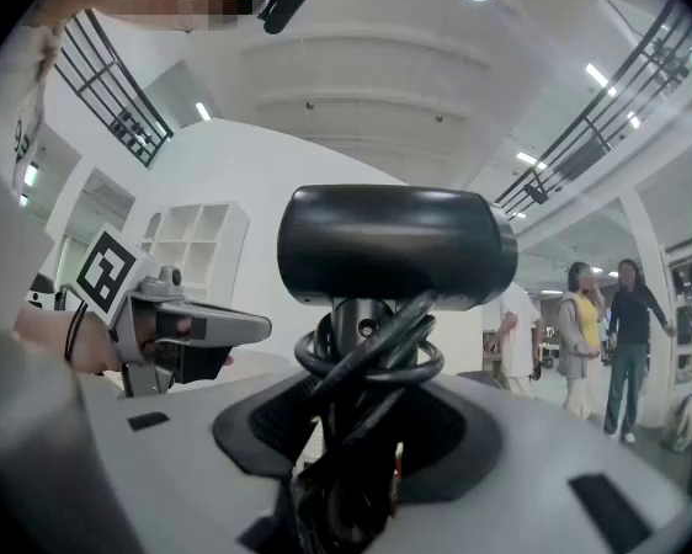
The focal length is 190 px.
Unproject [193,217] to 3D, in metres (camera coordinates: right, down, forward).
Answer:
(-1.203, -0.469, 1.211)

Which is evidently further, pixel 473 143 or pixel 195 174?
pixel 473 143

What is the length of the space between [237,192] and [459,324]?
216.1cm

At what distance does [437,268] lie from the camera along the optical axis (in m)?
0.09

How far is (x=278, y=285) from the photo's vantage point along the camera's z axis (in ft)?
4.30

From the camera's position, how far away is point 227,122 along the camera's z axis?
5.922ft

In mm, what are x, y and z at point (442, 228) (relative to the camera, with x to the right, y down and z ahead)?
(48, -25, 85)

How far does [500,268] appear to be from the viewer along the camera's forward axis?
82mm

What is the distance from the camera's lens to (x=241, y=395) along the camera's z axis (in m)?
0.06

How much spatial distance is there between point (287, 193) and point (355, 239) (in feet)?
5.38

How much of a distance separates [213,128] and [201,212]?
1739mm

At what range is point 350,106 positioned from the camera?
3330mm

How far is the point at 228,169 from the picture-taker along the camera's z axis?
1.59 metres

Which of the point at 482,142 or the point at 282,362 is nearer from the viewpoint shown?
the point at 282,362

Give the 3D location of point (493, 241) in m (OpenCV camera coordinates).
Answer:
(0.076, -0.018, 0.080)

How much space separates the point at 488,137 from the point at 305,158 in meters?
4.16

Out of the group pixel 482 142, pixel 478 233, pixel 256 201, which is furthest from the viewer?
pixel 482 142

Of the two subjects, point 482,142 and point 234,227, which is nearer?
point 234,227

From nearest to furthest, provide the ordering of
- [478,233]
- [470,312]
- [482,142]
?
[478,233] → [470,312] → [482,142]

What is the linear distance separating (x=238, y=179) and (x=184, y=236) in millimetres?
755

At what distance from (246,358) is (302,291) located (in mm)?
1426

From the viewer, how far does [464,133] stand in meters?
3.24

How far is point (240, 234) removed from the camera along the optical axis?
1.35m
